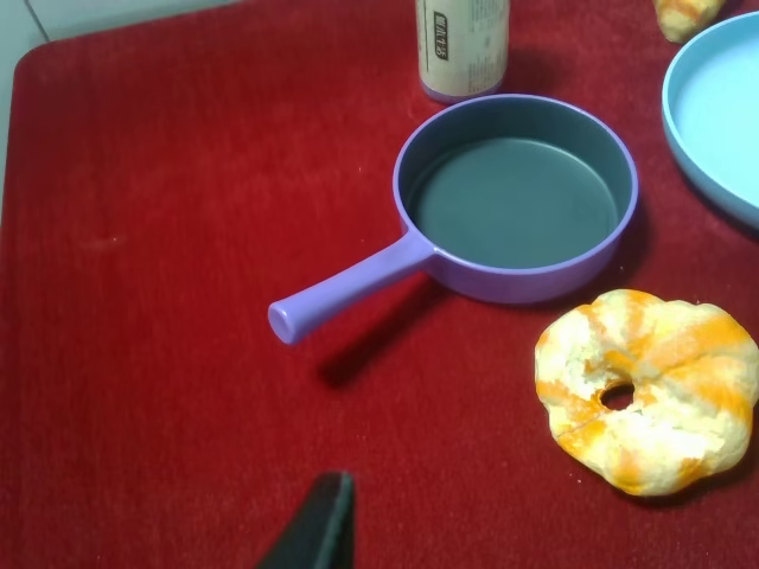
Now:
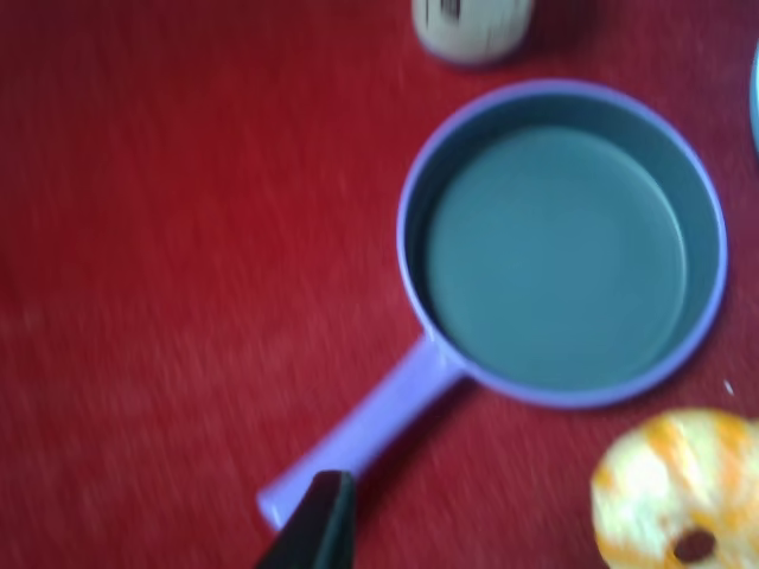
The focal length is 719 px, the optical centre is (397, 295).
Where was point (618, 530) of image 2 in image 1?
[552, 373]
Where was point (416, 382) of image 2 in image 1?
[397, 252]
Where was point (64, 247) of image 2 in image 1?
[153, 198]
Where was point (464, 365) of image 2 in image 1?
[436, 249]
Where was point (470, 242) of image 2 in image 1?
[451, 201]
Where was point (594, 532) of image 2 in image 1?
[534, 383]
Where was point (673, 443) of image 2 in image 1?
[594, 306]
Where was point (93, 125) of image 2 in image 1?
[188, 130]
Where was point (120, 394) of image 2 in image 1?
[175, 287]
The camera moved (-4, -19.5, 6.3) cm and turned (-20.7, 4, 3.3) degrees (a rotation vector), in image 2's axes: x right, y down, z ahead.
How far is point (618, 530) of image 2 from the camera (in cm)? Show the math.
Match in image 1: (552, 373)
Lens distortion: small
Corrected for the turn = (552, 373) rotated by (20.7, -4, -3.3) degrees = (500, 102)
Disparity in y = 102 − 530 = -428 px
Pixels from centre = 102 − 295 = -193 px
Depth = (focal length × move down − pixels from centre × move ahead) / disparity = (719 × (-19.5) − (-193) × 6.3) / (-428) = (-14020.5 − (-1215.9)) / (-428) = -12804.6 / (-428) = 29.9 cm
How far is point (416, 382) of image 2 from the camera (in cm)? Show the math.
Match in image 1: (397, 252)
Lens distortion: small
Corrected for the turn = (397, 252) rotated by (20.7, -4, -3.3) degrees = (333, -26)
Disparity in y = -26 − 382 = -408 px
Pixels from centre = -26 − 295 = -321 px
Depth = (focal length × move down − pixels from centre × move ahead) / disparity = (719 × (-19.5) − (-321) × 6.3) / (-408) = (-14020.5 − (-2022.3)) / (-408) = -11998.2 / (-408) = 29.4 cm
